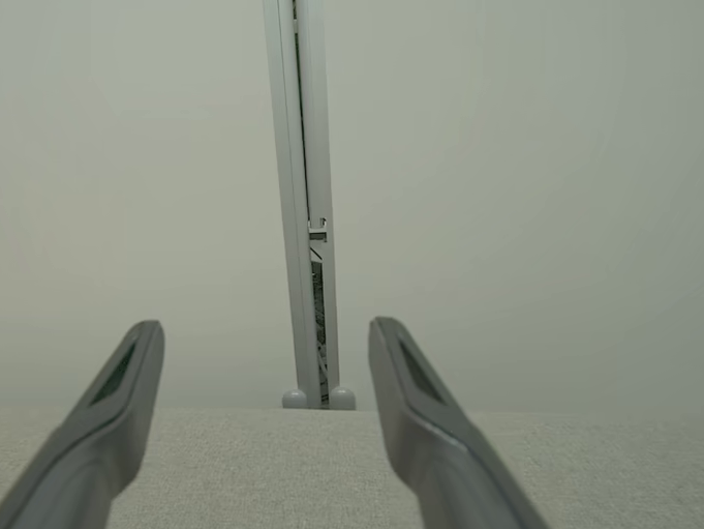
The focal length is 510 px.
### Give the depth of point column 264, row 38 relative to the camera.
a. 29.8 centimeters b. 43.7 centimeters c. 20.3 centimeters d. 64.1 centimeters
d

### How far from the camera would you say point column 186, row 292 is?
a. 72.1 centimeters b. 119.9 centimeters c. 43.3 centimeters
a

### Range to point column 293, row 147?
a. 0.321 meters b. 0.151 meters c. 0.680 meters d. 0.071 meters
c

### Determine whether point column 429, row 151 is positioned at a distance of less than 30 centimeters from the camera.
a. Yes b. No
b

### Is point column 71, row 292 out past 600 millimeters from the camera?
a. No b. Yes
b

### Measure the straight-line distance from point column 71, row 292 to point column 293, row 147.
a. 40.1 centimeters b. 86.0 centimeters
a

